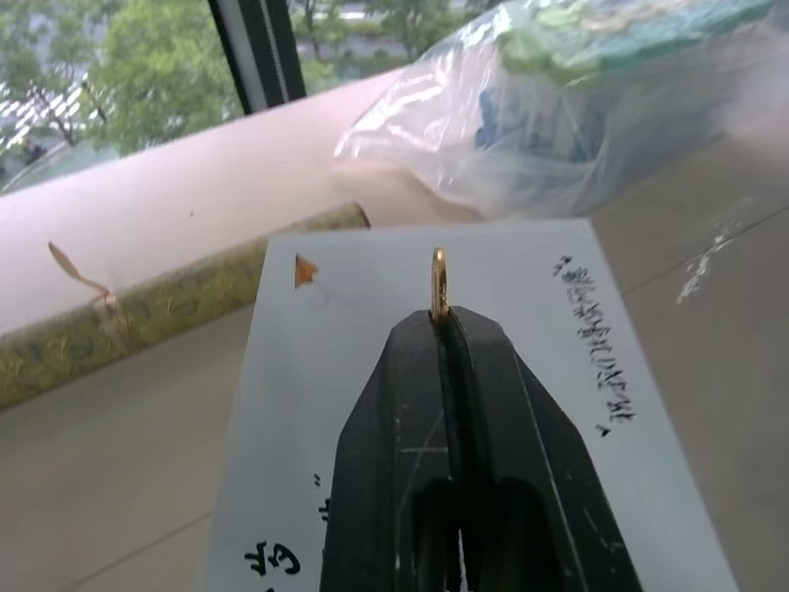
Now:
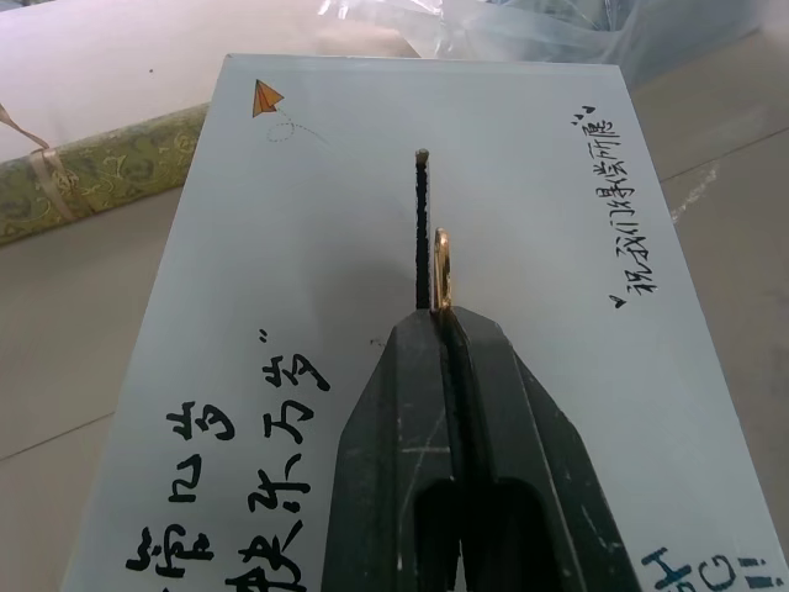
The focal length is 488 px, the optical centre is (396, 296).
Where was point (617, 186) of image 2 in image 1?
[595, 327]
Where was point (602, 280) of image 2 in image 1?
[588, 409]
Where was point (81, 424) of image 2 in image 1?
[136, 549]
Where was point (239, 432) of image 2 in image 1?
[300, 561]
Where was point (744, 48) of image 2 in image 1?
[712, 154]
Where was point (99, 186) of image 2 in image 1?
[151, 324]
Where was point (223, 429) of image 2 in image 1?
[287, 560]
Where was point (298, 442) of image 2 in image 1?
hidden
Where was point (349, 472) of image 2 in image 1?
on the gripper
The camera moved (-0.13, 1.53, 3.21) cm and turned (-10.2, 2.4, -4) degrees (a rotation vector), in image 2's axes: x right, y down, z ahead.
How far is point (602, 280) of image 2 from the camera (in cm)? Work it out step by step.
Same point in image 1: (588, 409)
Lens distortion: small
With the camera's turn undone = (588, 409) rotated by (10.2, -2.4, 4) degrees = (555, 331)
Parallax in y = 331 − 280 = 51 px
Pixels from centre = 331 − 296 = 35 px
Depth = (focal length × move down − pixels from centre × move ahead) ÷ parallax = (488 × 1.53 − 35 × 3.21) ÷ 51 = (746.64 − 112.35) ÷ 51 = 634.29 ÷ 51 = 12.4 cm
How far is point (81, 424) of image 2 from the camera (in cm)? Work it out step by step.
Same point in image 1: (136, 549)
Lens distortion: small
With the camera's turn undone = (136, 549) rotated by (10.2, -2.4, 4) degrees = (115, 434)
Parallax in x = 115 − 81 = 34 px
Pixels from centre = 115 − 396 = -281 px
Depth = (focal length × move right − pixels from centre × move ahead) ÷ parallax = (488 × (-0.13) − (-281) × 3.21) ÷ 34 = (-63.44 − (-902.01)) ÷ 34 = 838.57 ÷ 34 = 24.7 cm
